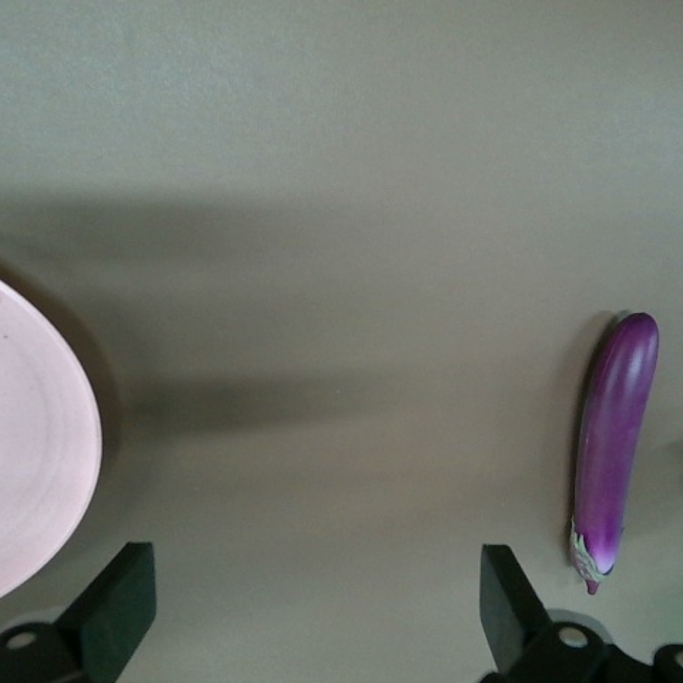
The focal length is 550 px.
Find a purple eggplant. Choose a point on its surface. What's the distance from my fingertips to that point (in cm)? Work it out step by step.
Where the fingertips would meet: pixel (319, 556), depth ≈ 16.4 cm
Purple eggplant: pixel (626, 356), depth ≈ 37.1 cm
Ahead = object depth − fingertip depth = 37.1 − 16.4 = 20.7 cm
Right of the fingertips ≈ 19.4 cm
Down from the fingertips ≈ -5.6 cm
Distance = √(ahead² + right² + down²) = √(20.7² + 19.4² + (-5.6)²) = 28.9 cm
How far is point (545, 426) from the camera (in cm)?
40.8
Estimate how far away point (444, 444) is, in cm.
38.0
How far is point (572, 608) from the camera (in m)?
0.49
